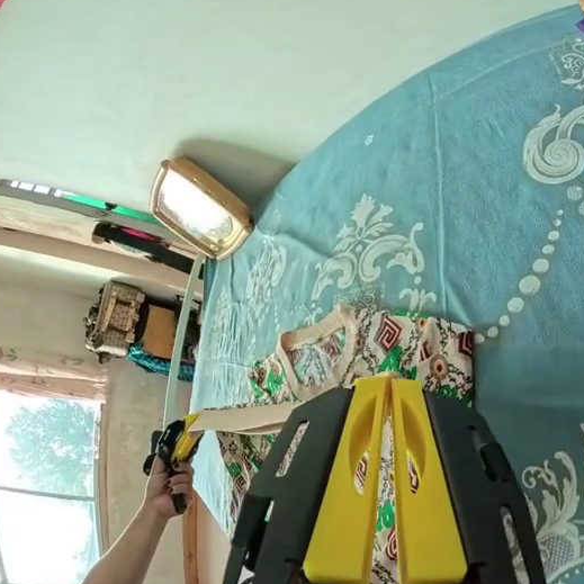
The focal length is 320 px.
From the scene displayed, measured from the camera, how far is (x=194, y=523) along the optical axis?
307.8cm

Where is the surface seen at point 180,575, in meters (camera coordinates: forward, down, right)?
(2.814, 3.213, -1.659)

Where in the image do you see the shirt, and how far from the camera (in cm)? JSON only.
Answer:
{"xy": [370, 352], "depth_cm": 40.5}

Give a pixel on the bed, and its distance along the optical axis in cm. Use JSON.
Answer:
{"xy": [539, 212], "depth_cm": 25.7}

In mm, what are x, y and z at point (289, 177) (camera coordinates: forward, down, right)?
(968, -345, -18)

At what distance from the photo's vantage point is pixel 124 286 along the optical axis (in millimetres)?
2650

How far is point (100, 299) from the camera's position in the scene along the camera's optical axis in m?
2.742

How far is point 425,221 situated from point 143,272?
2.492m

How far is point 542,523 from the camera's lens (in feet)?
0.477

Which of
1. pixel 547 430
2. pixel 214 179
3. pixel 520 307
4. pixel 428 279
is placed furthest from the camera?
pixel 214 179

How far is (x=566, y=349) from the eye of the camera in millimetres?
190

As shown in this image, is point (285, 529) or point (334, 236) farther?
point (334, 236)

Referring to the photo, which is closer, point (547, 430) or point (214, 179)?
point (547, 430)

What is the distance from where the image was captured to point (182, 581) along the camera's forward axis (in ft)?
9.165

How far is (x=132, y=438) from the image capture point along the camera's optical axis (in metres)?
3.161

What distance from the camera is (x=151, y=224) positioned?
151.6 centimetres

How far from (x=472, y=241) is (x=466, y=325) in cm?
10.3

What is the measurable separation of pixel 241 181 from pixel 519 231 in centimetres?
99.8

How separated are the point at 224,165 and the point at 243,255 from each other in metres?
0.314
